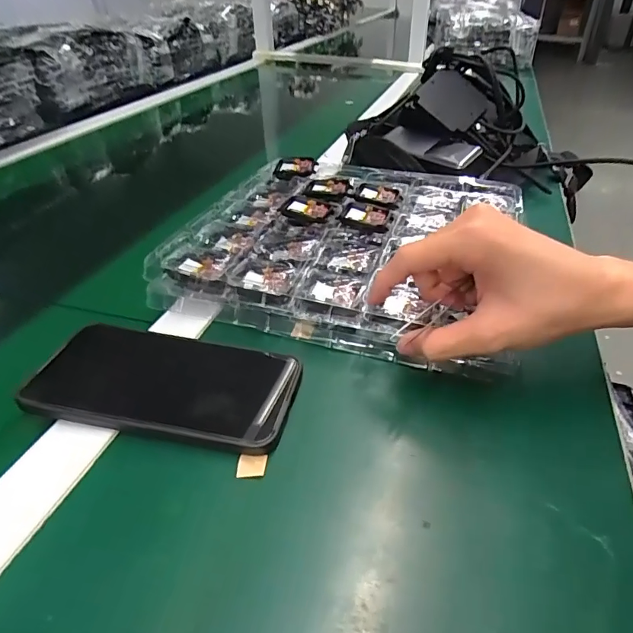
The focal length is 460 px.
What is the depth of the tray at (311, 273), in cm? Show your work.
Edge pixels: (150, 254), (455, 315)
Actual span across the line of sight ~ 28.9 cm
Span in the image = sqrt((455 - 150)**2 + (315 - 254)**2) = 311 px
Distance = focal length * actual span / span in the image = 460 * 28.9 / 311 = 42.7 cm
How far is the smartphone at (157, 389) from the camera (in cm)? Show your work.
Edge pixels: (45, 365), (290, 409)
Actual span across the line of sight ~ 16.0 cm
Span in the image = sqrt((290 - 45)**2 + (409 - 365)**2) = 249 px
Distance = focal length * actual span / span in the image = 460 * 16.0 / 249 = 29.6 cm
